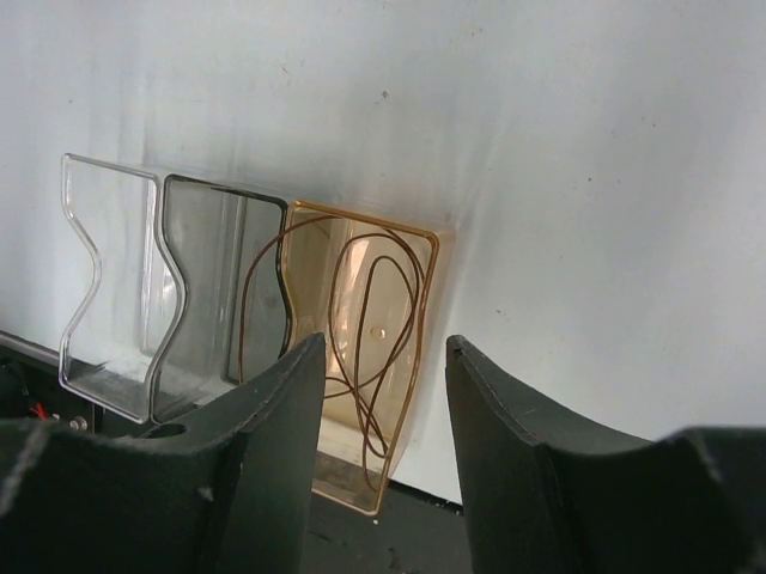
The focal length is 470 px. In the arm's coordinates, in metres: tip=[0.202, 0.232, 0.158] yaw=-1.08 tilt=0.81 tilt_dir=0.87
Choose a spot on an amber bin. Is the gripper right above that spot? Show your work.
Amber bin: at (312, 248)
Spot straight below the gripper: (474, 283)
Offset right in the picture: about -0.092 m
Offset up in the picture: about 0.022 m
Picture right, in the arm's axes = (cos(yaw), sin(yaw)) = (cos(-1.08), sin(-1.08)) = (0.471, -0.882)
Picture up, in the arm's axes = (-sin(yaw), cos(yaw)) = (0.882, 0.471)
Move = offset right * picture right + offset up * picture up = -0.092 * (0.471, -0.882) + 0.022 * (0.882, 0.471) = (-0.024, 0.092) m
Goal = tip + move = (0.202, 0.232) + (-0.024, 0.092) = (0.178, 0.324) m
Distance to move = sqrt((-0.024)^2 + 0.092^2) = 0.095 m
Lined up (within 0.02 m)? 0.095 >= 0.02, so no
